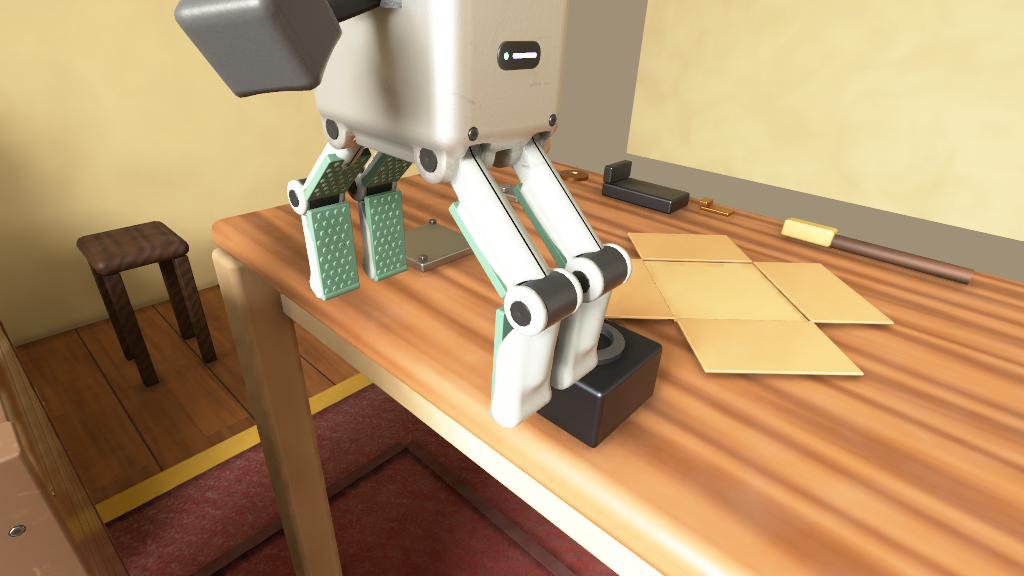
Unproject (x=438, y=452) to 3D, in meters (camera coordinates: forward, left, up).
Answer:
(1.362, 0.194, -0.434)

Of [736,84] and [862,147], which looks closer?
[862,147]

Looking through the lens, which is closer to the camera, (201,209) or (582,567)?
(582,567)

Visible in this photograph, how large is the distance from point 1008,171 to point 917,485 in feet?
12.083

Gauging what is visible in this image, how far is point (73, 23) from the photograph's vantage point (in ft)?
5.125

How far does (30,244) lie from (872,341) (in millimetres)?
2239

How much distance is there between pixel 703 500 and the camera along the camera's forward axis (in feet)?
1.009

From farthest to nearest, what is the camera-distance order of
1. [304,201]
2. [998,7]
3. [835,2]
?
[835,2]
[998,7]
[304,201]

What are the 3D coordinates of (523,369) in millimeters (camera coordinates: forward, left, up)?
(167, -4, -26)

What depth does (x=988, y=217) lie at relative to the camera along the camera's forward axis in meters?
3.009

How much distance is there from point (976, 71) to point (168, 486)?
161.41 inches

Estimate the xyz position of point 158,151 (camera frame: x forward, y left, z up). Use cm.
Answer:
(183.6, 125.8, 48.6)

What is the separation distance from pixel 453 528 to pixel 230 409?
78.8cm

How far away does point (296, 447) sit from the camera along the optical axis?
0.828 metres

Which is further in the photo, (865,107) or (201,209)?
(865,107)

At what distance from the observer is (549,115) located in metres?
0.177

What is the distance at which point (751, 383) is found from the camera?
408 mm

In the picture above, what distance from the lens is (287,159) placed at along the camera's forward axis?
2187mm

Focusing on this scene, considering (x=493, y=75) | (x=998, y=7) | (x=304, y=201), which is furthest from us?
(x=998, y=7)

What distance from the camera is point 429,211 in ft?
2.377

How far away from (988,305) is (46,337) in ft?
8.031

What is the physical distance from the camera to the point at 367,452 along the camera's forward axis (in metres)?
1.354

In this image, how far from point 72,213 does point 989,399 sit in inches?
89.88
